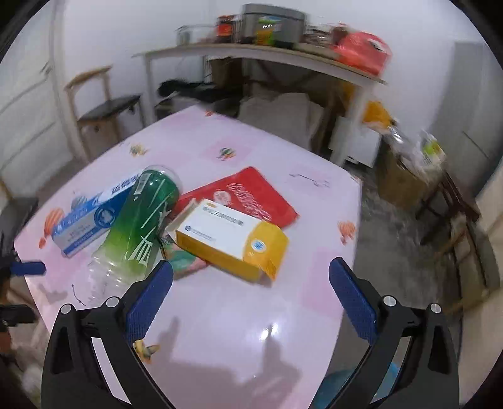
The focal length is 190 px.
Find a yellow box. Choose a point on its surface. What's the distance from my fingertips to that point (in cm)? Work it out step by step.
Where the fingertips would meet: at (250, 261), depth ≈ 12.9 cm
Yellow box: at (247, 246), depth ≈ 22.0 cm
Forward = object depth - fingertip depth = 22.0 - 12.9 = 9.1 cm
Right of the fingertips ≈ -0.3 cm
Down from the fingertips ≈ 0.8 cm
Distance = sqrt(forward^2 + right^2 + down^2) = sqrt(9.1^2 + (-0.3)^2 + 0.8^2) = 9.1 cm
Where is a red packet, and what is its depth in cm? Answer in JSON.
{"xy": [245, 191], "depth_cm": 32.5}
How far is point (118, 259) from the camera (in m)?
0.160
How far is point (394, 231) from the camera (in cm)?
92.9
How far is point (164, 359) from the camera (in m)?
0.149
